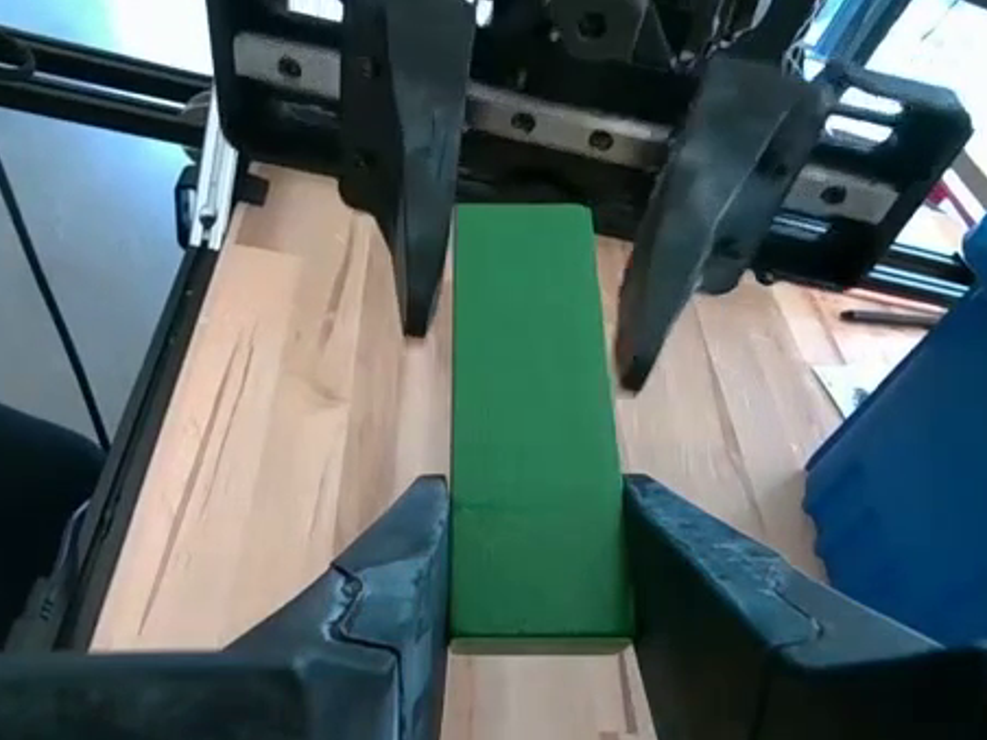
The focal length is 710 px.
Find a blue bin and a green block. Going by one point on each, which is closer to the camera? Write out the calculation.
Blue bin: at (979, 498), depth ≈ 30.6 cm
Green block: at (538, 590), depth ≈ 8.8 cm
Depths: 8.8 < 30.6
Answer: green block
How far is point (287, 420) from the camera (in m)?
0.395
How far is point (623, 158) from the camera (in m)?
0.177
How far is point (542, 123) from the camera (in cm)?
17.2
